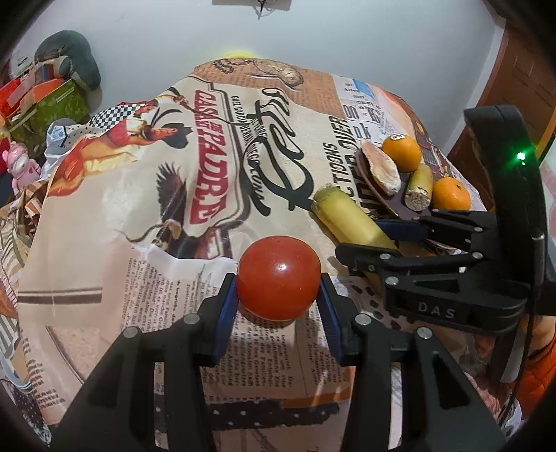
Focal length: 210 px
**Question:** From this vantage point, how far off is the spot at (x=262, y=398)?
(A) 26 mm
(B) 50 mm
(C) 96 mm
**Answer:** C

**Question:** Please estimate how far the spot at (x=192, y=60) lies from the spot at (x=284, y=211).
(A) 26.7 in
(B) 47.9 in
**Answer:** B

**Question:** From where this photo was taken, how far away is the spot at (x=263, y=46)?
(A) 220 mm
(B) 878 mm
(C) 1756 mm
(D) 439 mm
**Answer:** B

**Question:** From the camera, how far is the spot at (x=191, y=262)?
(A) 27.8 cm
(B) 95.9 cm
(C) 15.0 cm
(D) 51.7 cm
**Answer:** C

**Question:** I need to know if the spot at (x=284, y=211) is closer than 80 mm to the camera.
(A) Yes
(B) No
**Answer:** B

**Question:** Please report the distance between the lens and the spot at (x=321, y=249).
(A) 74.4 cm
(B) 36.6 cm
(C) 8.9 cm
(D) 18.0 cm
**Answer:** D

